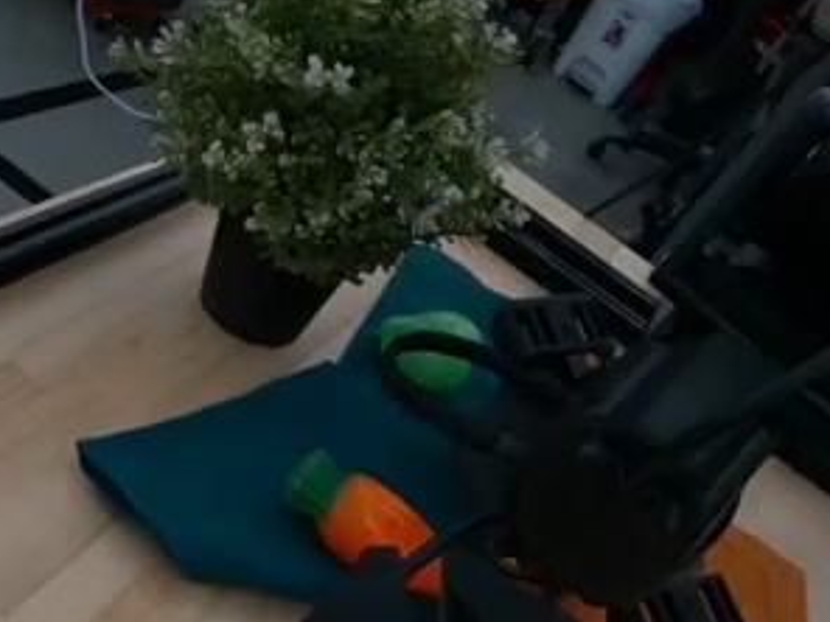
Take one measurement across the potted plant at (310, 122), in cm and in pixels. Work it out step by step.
Real span ≈ 16.6 cm
Opposite edges: (177, 169), (518, 50)
Span in the image = √((518 − 177)² + (169 − 50)²) = 361 px
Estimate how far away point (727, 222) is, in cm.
28.4
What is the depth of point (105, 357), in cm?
45.7
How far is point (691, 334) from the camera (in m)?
0.289
